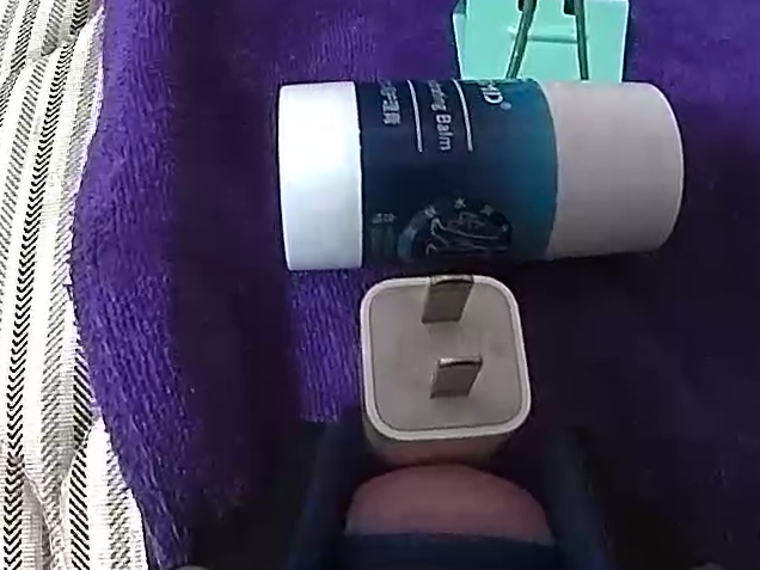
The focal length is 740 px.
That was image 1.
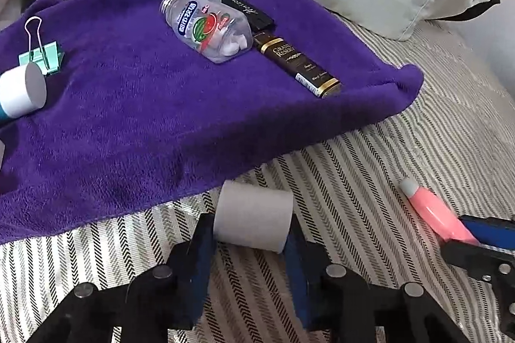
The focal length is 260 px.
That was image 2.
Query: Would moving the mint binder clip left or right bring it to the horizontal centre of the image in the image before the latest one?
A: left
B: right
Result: A: left
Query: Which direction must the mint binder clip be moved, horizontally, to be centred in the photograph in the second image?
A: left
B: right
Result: B: right
